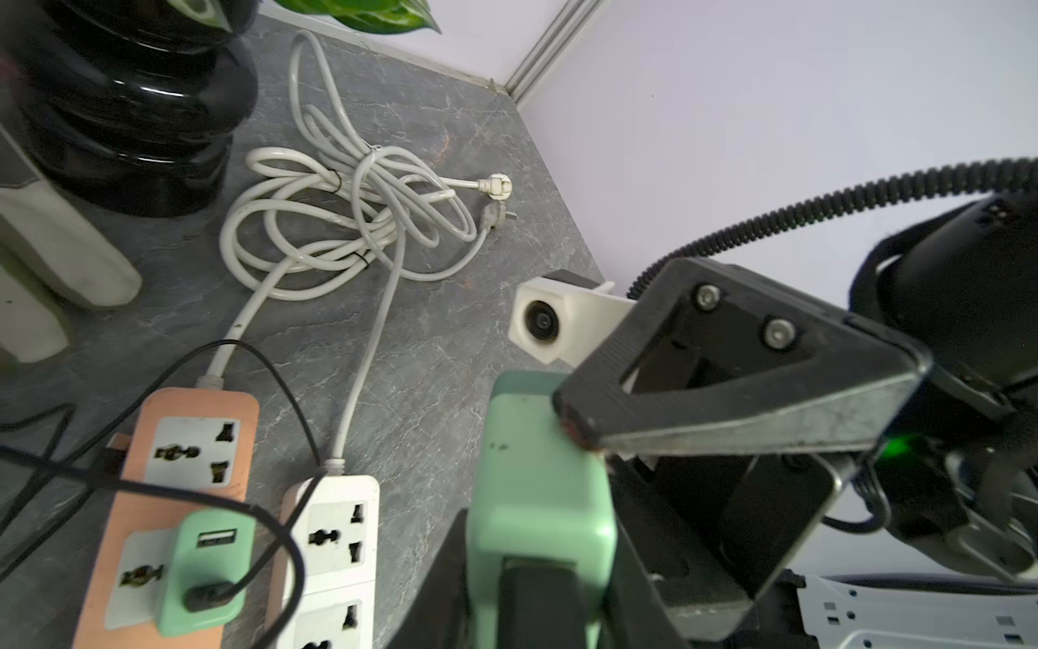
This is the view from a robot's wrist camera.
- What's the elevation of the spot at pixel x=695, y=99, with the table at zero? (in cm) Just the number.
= 23.4
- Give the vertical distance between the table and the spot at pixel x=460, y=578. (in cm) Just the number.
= 21.6
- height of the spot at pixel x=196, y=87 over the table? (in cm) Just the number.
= 10.0
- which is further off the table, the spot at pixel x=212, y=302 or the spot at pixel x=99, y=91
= spot at pixel x=99, y=91
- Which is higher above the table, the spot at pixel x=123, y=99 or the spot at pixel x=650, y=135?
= spot at pixel x=650, y=135
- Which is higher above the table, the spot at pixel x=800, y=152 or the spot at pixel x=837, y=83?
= spot at pixel x=837, y=83
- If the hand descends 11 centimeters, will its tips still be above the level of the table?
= Yes.
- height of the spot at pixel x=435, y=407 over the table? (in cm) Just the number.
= 0.0
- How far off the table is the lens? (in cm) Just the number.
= 28.4
